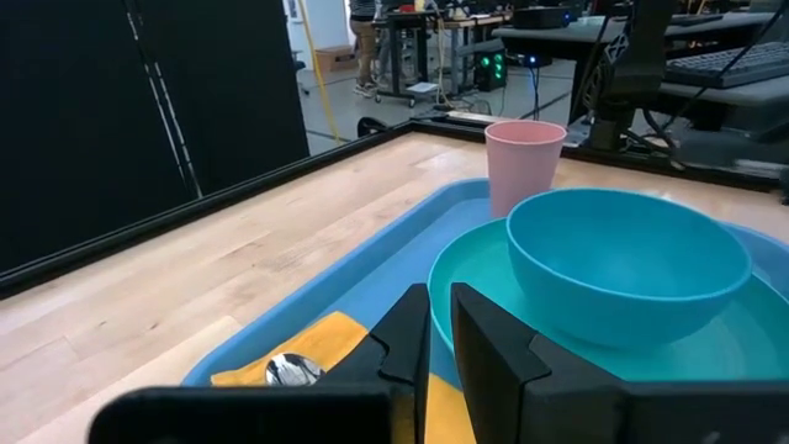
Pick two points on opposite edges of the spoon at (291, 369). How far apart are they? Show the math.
Physical size: about 3.7 cm
Opposite edges: (265, 369), (322, 369)
Size in the image = 322 - 265 = 57 px
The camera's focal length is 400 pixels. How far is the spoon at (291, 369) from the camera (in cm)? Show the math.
Distance = focal length * physical size / size in the image = 400 * 3.7 / 57 = 26.0 cm
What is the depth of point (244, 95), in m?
2.495
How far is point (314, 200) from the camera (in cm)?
57.5
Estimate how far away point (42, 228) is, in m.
1.781
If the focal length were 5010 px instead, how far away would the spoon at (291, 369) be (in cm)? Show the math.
Distance = focal length * physical size / size in the image = 5010 * 3.7 / 57 = 325.2 cm
